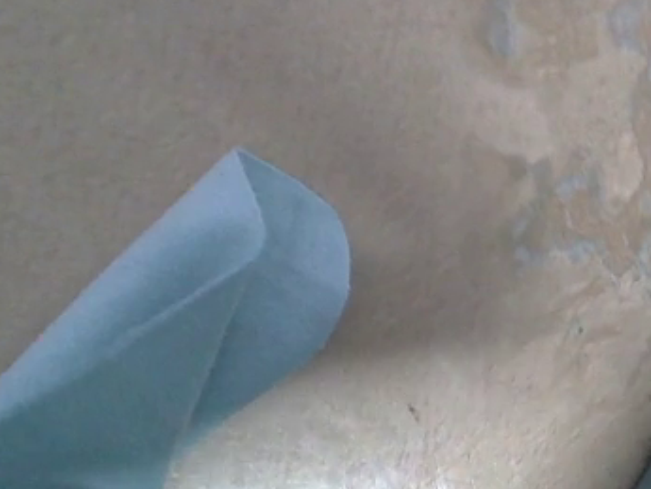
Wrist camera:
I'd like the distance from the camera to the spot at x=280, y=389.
Estimated at 10.2 cm.
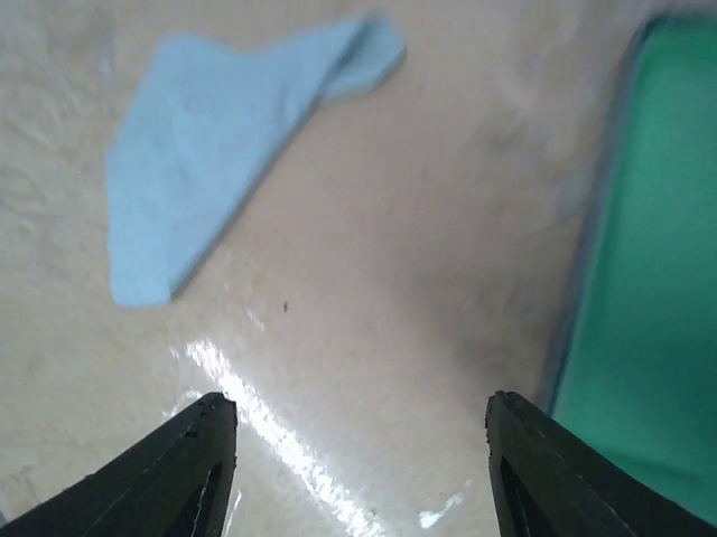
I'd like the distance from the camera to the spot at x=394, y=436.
Estimated at 16.7 cm.
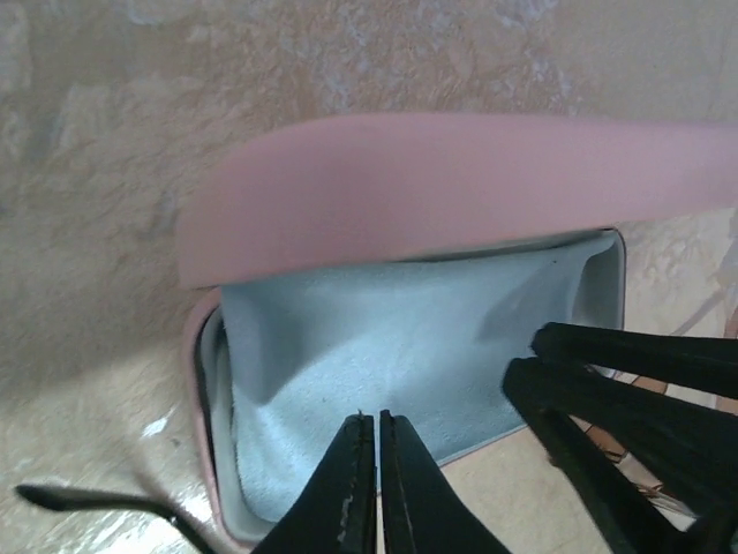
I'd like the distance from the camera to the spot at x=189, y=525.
Estimated at 11.9 cm.
